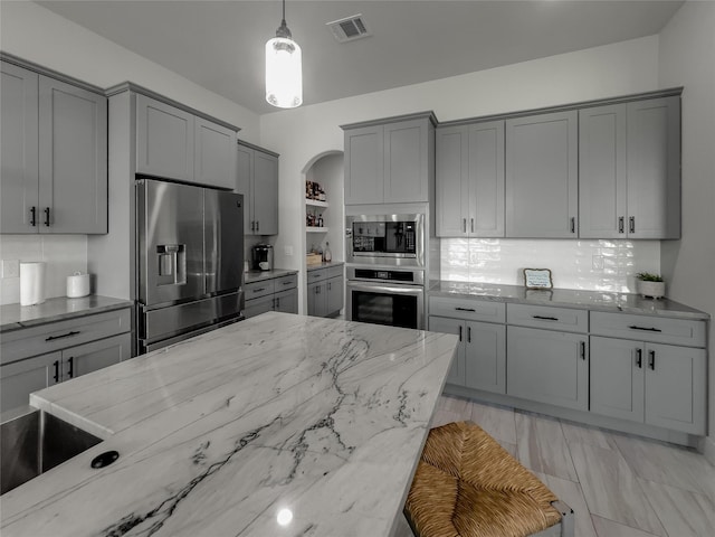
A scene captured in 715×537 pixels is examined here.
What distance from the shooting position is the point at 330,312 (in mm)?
4922

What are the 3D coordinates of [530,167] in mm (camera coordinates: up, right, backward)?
(856, 1461, -2906)

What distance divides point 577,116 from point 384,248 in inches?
73.9

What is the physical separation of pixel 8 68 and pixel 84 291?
1.45 metres

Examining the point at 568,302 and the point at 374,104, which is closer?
the point at 568,302

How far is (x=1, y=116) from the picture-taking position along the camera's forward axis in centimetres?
205

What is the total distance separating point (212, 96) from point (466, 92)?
273 cm

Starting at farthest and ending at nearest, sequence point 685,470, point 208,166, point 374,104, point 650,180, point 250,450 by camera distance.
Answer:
1. point 374,104
2. point 208,166
3. point 650,180
4. point 685,470
5. point 250,450

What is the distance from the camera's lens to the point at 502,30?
271 cm

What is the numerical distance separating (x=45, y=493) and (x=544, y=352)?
2.81m

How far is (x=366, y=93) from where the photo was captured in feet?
12.5

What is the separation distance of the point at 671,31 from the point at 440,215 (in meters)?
2.11

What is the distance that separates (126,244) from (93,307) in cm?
48

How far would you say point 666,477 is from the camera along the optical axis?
6.53 feet

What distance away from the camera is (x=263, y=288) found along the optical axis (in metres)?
3.66

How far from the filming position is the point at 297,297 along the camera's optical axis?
4.21 m

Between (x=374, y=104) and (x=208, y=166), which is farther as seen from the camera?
(x=374, y=104)

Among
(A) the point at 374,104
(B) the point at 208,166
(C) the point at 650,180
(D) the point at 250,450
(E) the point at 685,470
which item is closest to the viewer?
(D) the point at 250,450

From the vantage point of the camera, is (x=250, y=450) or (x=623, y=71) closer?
(x=250, y=450)

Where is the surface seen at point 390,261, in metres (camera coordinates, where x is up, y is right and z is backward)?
(0.07, 0.30, -3.17)

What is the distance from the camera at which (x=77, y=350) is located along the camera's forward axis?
214 cm

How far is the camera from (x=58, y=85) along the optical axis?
7.48 ft

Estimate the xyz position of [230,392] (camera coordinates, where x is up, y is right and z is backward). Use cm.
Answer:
(-37, -38, -102)
